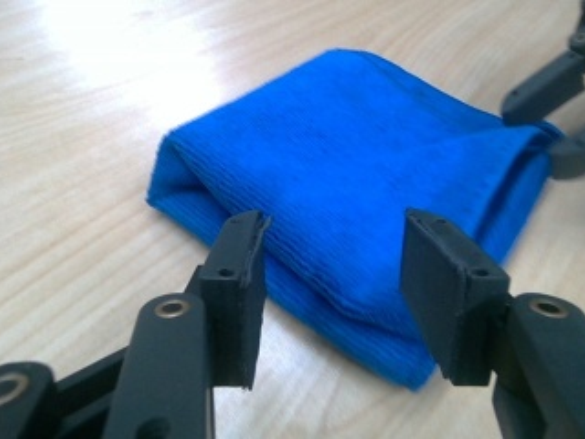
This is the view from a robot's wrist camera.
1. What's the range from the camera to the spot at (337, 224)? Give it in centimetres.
15.4 centimetres
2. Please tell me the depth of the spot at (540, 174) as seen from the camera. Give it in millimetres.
187 millimetres
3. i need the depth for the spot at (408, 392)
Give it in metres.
0.140 metres
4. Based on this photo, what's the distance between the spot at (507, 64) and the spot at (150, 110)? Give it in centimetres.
24.7 centimetres
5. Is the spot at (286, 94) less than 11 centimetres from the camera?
no
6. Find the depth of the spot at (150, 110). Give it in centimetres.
23.0 centimetres
